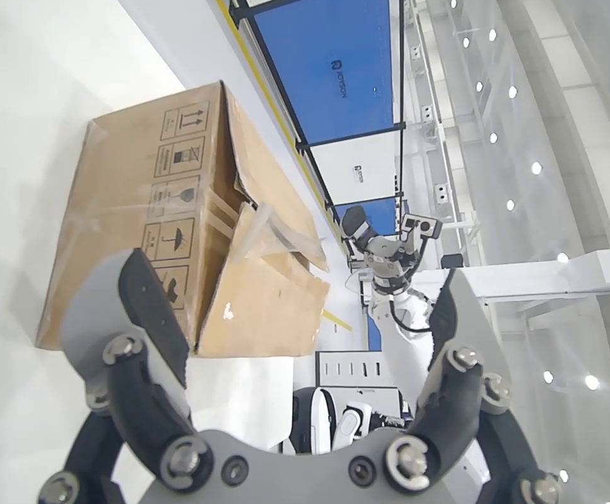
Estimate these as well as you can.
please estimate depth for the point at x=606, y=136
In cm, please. 456.5 centimetres or so.
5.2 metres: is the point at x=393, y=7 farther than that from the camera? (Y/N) N
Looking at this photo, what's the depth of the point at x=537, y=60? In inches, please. Looks like 206.0 inches.
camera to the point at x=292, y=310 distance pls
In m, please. It's roughly 0.386 metres from the lens.
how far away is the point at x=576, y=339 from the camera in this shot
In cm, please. Around 496.1 centimetres.
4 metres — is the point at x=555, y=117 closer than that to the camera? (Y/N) N
